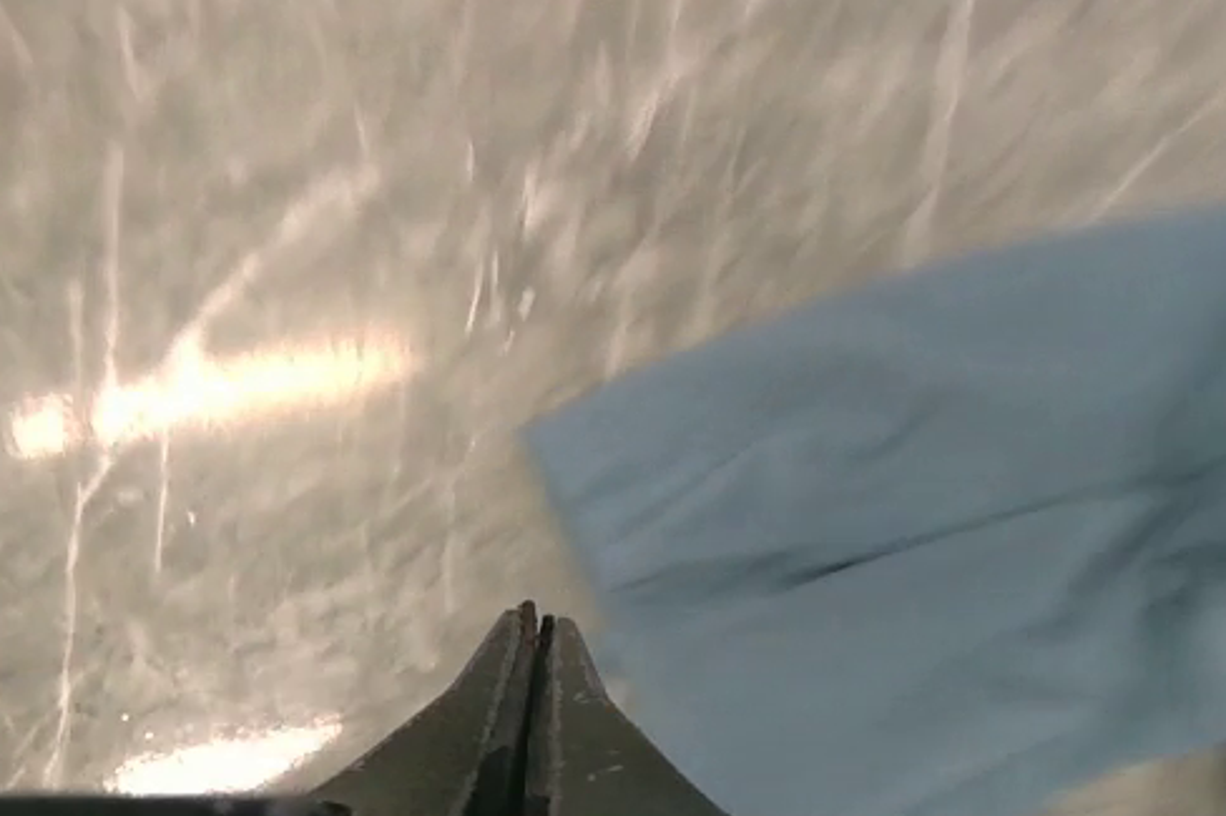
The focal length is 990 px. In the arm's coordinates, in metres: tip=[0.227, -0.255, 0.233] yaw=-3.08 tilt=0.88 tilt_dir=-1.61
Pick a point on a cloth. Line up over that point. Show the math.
Cloth: pixel (973, 536)
Where the gripper would land: (494, 560)
Gap right in the image ≈ 0.182 m
Gap up in the image ≈ 0.011 m
Image right, in the arm's axes = (cos(yaw), sin(yaw)) = (cos(-3.08), sin(-3.08)) = (-0.998, -0.062)
Image up, in the arm's axes = (-sin(yaw), cos(yaw)) = (0.062, -0.998)
Move = gap right × image right + gap up × image up = 0.182 × (-0.998, -0.062) + 0.011 × (0.062, -0.998) = (-0.181, -0.022) m
Target = tip + move = (0.227, -0.255) + (-0.181, -0.022) = (0.046, -0.277) m
Length of the move = √((-0.181)² + (-0.022)²) = 0.182 m
Lined up before the move (within 0.02 m)? 0.182 ≥ 0.02, so no
